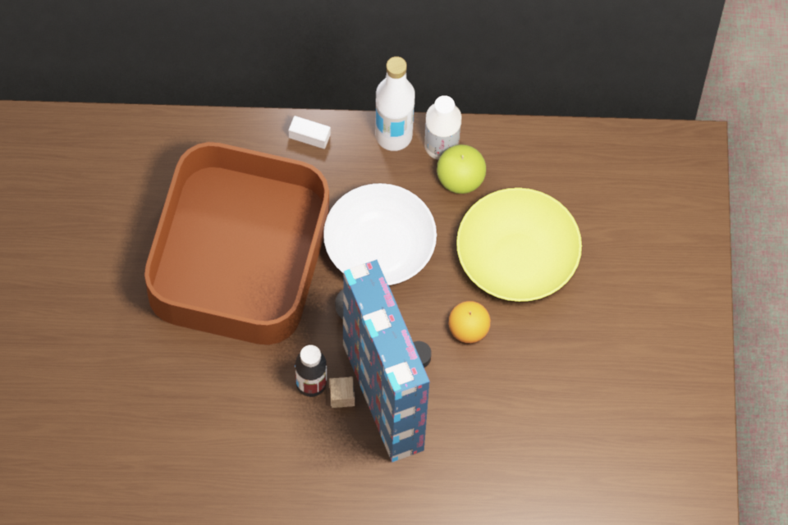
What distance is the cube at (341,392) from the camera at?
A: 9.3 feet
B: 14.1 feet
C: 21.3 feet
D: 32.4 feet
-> B: 14.1 feet
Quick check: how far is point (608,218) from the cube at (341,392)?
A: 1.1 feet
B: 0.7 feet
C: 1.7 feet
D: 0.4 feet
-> C: 1.7 feet
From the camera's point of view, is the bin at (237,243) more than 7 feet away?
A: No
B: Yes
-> B: Yes
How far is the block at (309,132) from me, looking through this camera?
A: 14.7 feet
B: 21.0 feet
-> A: 14.7 feet
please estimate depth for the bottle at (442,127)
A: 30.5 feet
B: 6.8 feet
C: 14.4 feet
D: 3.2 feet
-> C: 14.4 feet
